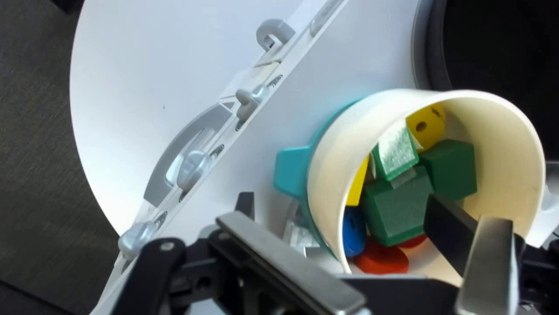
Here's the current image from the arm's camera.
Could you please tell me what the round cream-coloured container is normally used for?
Holding or storing things
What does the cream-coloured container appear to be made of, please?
It appears to be made of smooth, hard plastic.
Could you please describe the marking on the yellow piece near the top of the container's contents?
Dark round spots or holes
Along the viewing direction, how far away is the spot at pixel (243, 205) in inches? Answer in JSON.
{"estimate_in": 5.4}
